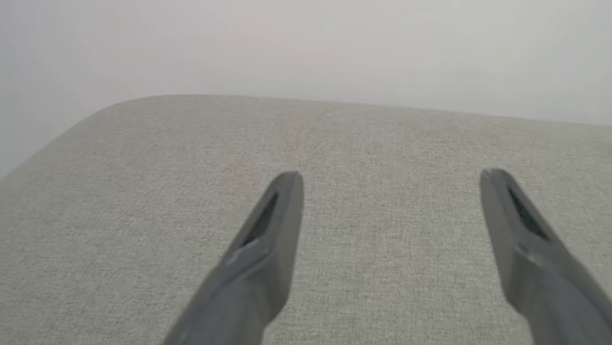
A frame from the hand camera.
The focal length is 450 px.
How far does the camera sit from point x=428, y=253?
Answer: 305 millimetres
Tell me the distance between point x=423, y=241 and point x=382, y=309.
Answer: 63 millimetres
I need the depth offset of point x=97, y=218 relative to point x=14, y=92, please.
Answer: -397 millimetres
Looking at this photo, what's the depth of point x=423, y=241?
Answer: 314 millimetres
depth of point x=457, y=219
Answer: 328 millimetres
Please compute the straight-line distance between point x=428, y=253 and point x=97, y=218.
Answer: 244 millimetres
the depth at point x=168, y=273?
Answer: 314 millimetres
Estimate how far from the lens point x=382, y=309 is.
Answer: 275 millimetres
